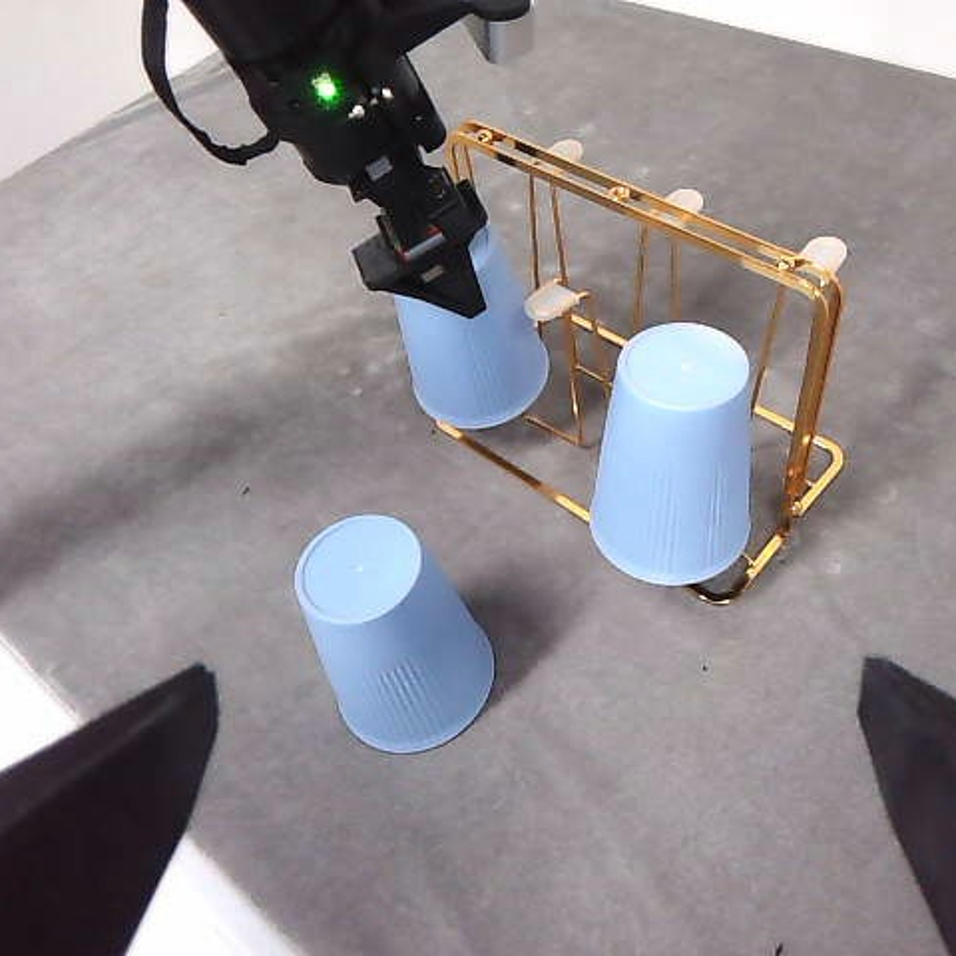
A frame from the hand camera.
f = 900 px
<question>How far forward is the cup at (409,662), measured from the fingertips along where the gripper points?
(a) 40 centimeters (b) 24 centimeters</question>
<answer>(b)</answer>
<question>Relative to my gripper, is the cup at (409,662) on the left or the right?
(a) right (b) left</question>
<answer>(b)</answer>
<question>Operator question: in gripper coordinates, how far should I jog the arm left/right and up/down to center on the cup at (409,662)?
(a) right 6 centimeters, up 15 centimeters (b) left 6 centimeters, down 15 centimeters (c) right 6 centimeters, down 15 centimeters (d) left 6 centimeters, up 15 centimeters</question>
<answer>(b)</answer>
